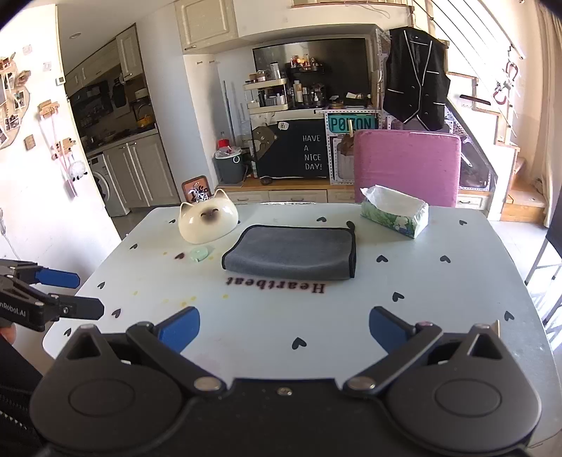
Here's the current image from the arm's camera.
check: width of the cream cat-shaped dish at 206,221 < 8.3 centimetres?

No.

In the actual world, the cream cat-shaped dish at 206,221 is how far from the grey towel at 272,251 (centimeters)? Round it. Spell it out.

Twenty-one centimetres.

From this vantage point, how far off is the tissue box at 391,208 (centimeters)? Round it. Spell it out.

Sixty-one centimetres.

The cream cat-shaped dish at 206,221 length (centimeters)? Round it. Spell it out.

Seventeen centimetres.

